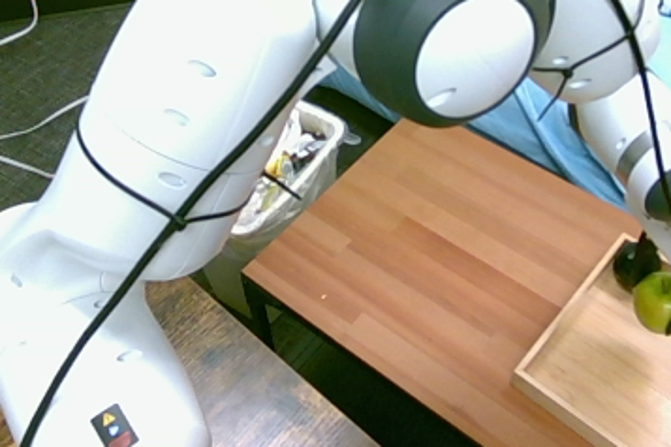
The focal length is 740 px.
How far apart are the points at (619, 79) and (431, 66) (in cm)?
21.1
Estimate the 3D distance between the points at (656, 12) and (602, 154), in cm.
24.4
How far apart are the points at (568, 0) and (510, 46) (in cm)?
10.2
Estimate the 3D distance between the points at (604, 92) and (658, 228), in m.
0.389
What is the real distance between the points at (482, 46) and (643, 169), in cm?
37.3
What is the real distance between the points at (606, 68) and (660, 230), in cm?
41.7
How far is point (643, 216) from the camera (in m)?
0.887
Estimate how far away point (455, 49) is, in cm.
37.5
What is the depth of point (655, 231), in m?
0.870
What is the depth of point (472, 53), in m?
0.378
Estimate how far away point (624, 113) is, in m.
0.715
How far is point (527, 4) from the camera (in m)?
0.388
